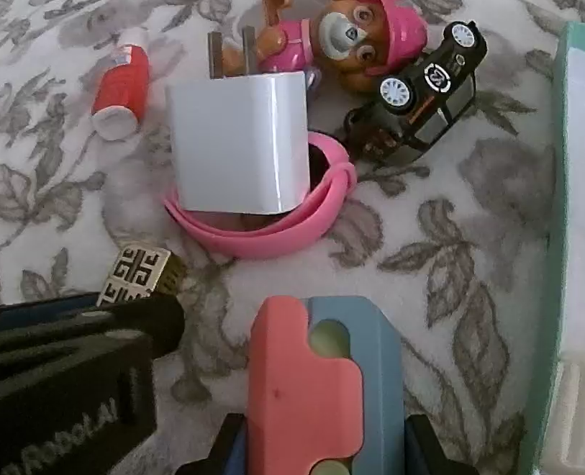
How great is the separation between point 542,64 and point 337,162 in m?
0.114

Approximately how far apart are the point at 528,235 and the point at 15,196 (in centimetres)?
22.8

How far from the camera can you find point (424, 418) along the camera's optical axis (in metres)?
0.103

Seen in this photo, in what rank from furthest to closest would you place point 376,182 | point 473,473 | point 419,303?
point 376,182, point 419,303, point 473,473

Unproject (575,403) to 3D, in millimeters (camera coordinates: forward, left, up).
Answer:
(78, -62, -34)

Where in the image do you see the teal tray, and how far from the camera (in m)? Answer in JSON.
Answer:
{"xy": [565, 146], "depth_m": 0.111}

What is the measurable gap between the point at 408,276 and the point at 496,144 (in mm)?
65

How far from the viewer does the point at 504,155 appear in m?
0.149

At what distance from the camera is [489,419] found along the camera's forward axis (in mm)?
111

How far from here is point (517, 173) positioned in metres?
0.145

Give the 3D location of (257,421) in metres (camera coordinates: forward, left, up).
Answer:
(0.104, 0.009, -0.045)

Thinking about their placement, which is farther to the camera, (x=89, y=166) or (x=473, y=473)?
(x=89, y=166)

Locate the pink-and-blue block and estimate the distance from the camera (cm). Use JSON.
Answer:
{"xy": [314, 420], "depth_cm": 10.0}

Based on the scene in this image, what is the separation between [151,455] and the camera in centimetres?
12.5

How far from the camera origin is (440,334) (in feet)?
0.411

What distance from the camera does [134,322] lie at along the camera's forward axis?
0.367 feet

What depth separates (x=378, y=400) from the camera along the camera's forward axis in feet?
0.334

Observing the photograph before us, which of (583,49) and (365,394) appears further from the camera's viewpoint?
(583,49)

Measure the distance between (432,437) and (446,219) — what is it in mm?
74
